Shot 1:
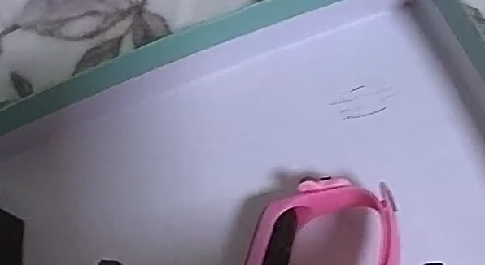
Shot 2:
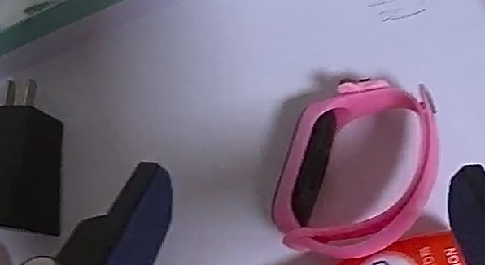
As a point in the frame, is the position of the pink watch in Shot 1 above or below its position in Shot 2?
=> below
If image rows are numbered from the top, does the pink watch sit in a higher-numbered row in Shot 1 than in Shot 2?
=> yes
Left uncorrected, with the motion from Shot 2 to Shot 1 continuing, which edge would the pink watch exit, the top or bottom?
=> bottom
